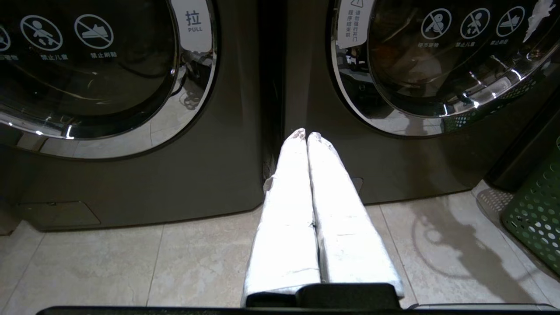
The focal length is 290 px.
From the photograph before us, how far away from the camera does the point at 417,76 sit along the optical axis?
1.970 ft

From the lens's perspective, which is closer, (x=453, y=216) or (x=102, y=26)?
(x=102, y=26)

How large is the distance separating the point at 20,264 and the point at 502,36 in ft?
4.20

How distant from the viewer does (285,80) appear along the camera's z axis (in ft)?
2.00

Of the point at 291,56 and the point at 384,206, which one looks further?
the point at 384,206

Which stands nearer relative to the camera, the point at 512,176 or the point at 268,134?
the point at 268,134

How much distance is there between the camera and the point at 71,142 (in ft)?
1.95

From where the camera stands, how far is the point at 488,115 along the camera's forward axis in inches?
27.18

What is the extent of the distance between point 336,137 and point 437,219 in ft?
1.53

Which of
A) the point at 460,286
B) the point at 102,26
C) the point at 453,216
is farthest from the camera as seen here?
the point at 453,216

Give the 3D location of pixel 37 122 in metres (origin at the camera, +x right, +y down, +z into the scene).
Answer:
(-0.470, -0.074, 0.563)

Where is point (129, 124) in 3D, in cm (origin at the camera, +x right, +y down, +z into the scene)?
(-30.6, -7.4, 59.2)

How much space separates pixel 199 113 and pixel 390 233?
0.64 metres

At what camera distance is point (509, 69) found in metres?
0.62

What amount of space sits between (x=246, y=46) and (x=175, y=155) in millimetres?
304

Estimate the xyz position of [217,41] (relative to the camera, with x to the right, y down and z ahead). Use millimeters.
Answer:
(-107, -212, 512)

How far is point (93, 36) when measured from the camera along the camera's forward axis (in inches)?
18.75

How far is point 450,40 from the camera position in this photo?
0.55 m

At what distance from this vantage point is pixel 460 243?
82.8 centimetres

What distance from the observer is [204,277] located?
761 millimetres

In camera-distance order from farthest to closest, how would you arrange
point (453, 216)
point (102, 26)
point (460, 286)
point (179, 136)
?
point (453, 216)
point (460, 286)
point (179, 136)
point (102, 26)

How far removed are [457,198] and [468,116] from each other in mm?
375

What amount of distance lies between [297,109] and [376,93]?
0.17 meters
